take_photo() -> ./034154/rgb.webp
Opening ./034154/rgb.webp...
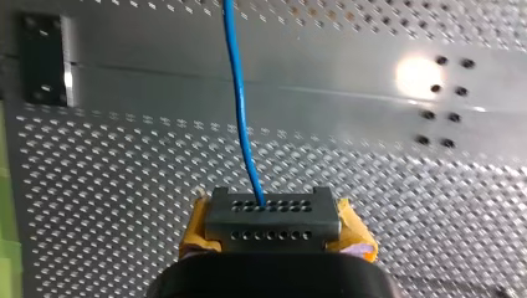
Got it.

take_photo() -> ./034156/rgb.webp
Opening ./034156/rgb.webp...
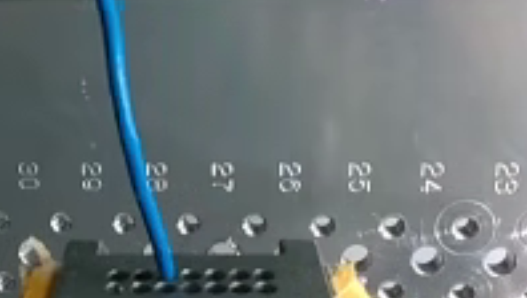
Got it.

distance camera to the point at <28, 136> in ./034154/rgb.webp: 18 inches
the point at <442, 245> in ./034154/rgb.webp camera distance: 19 inches
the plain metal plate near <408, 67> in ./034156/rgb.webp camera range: 9 inches
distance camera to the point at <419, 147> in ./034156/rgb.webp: 9 inches
